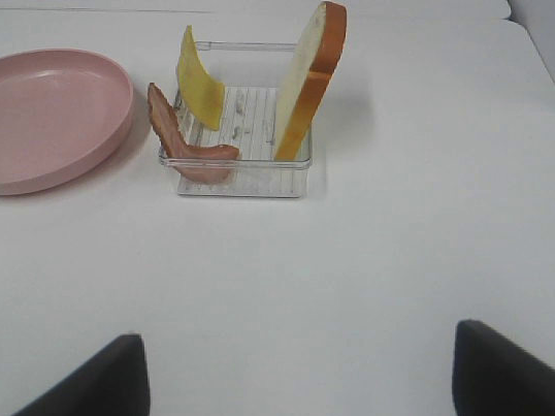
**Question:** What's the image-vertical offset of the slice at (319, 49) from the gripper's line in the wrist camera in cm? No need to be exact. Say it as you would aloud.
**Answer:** up by six centimetres

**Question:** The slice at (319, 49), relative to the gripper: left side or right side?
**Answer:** right

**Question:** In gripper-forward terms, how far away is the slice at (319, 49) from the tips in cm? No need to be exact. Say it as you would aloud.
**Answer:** thirty-four centimetres

